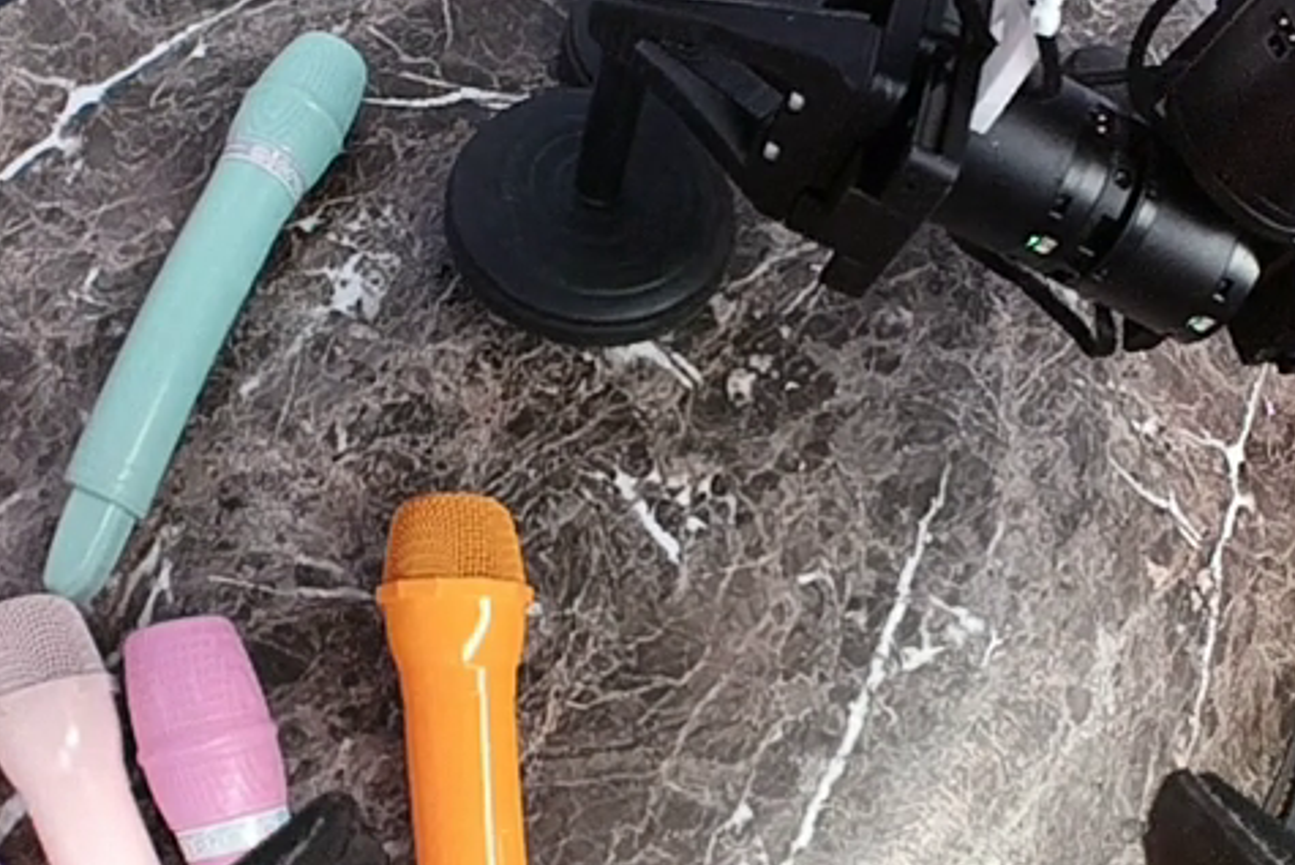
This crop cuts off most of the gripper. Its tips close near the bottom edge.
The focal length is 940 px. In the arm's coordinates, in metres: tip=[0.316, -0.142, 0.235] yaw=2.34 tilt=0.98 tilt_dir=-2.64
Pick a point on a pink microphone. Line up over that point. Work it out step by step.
Pink microphone: pixel (203, 719)
Going straight down, the gripper lands at: (525, 835)
Gap right in the image ≈ -0.101 m
Gap up in the image ≈ 0.022 m
Image right, in the arm's axes = (cos(yaw), sin(yaw)) = (cos(2.34), sin(2.34)) = (-0.696, 0.718)
Image up, in the arm's axes = (-sin(yaw), cos(yaw)) = (-0.718, -0.696)
Move = gap right · image right + gap up · image up = -0.101 · (-0.696, 0.718) + 0.022 · (-0.718, -0.696) = (0.054, -0.088) m
New position = tip + move = (0.316, -0.142) + (0.054, -0.088) = (0.370, -0.230) m
Length of the move = √(0.054² + (-0.088)²) = 0.103 m
Lined up before the move (within 0.02 m)? 0.103 ≥ 0.02, so no
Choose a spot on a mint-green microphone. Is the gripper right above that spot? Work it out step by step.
Mint-green microphone: pixel (298, 110)
Going straight down, the gripper lands at: (525, 835)
Gap right in the image ≈ -0.118 m
Gap up in the image ≈ 0.239 m
Image right, in the arm's axes = (cos(yaw), sin(yaw)) = (cos(2.34), sin(2.34)) = (-0.696, 0.718)
Image up, in the arm's axes = (-sin(yaw), cos(yaw)) = (-0.718, -0.696)
Move = gap right · image right + gap up · image up = -0.118 · (-0.696, 0.718) + 0.239 · (-0.718, -0.696) = (-0.089, -0.251) m
New position = tip + move = (0.316, -0.142) + (-0.089, -0.251) = (0.227, -0.393) m
Length of the move = √((-0.089)² + (-0.251)²) = 0.266 m
Lined up (within 0.02 m)? 0.266 ≥ 0.02, so no
